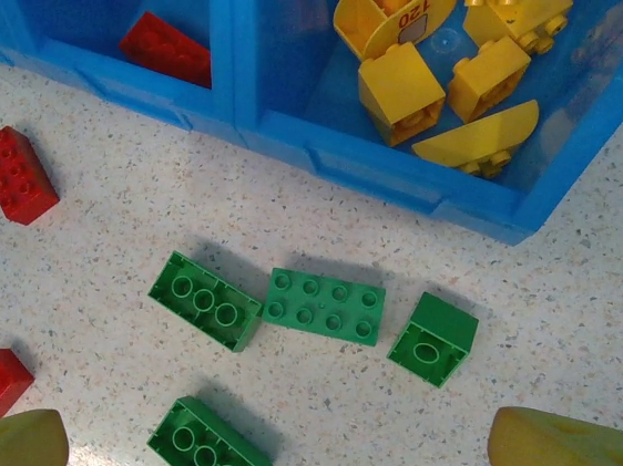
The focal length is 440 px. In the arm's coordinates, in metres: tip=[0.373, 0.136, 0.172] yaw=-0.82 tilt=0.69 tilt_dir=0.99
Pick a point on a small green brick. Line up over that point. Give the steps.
Small green brick: at (328, 307)
Where the gripper would land: (330, 386)
Offset right in the picture ≈ 0.002 m
Offset up in the picture ≈ 0.043 m
Picture right, in the arm's axes = (cos(yaw), sin(yaw)) = (cos(-0.82), sin(-0.82)) = (0.682, -0.731)
Picture up, in the arm's axes = (-sin(yaw), cos(yaw)) = (0.731, 0.682)
Move = offset right * picture right + offset up * picture up = 0.002 * (0.682, -0.731) + 0.043 * (0.731, 0.682) = (0.033, 0.028) m
New position = tip + move = (0.373, 0.136) + (0.033, 0.028) = (0.406, 0.164) m
Length of the move = sqrt(0.033^2 + 0.028^2) = 0.043 m
Lined up before moving (within 0.02 m)? 0.043 >= 0.02, so no
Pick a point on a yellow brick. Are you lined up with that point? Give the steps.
Yellow brick: at (486, 80)
Where the gripper would land: (330, 386)
Offset right in the picture ≈ 0.089 m
Offset up in the picture ≈ 0.156 m
Picture right, in the arm's axes = (cos(yaw), sin(yaw)) = (cos(-0.82), sin(-0.82)) = (0.682, -0.731)
Picture up, in the arm's axes = (-sin(yaw), cos(yaw)) = (0.731, 0.682)
Move = offset right * picture right + offset up * picture up = 0.089 * (0.682, -0.731) + 0.156 * (0.731, 0.682) = (0.175, 0.041) m
New position = tip + move = (0.373, 0.136) + (0.175, 0.041) = (0.548, 0.177) m
Length of the move = sqrt(0.175^2 + 0.041^2) = 0.180 m
Lined up (within 0.02 m)? 0.180 >= 0.02, so no
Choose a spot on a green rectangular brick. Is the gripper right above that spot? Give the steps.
Green rectangular brick: at (222, 465)
Where the gripper would land: (330, 386)
Offset right in the picture ≈ -0.059 m
Offset up in the picture ≈ -0.041 m
Picture right, in the arm's axes = (cos(yaw), sin(yaw)) = (cos(-0.82), sin(-0.82)) = (0.682, -0.731)
Picture up, in the arm's axes = (-sin(yaw), cos(yaw)) = (0.731, 0.682)
Move = offset right * picture right + offset up * picture up = -0.059 * (0.682, -0.731) + (-0.041) * (0.731, 0.682) = (-0.070, 0.015) m
New position = tip + move = (0.373, 0.136) + (-0.070, 0.015) = (0.303, 0.151) m
Length of the move = sqrt((-0.070)^2 + 0.015^2) = 0.072 m
Lined up (within 0.02 m)? 0.072 >= 0.02, so no
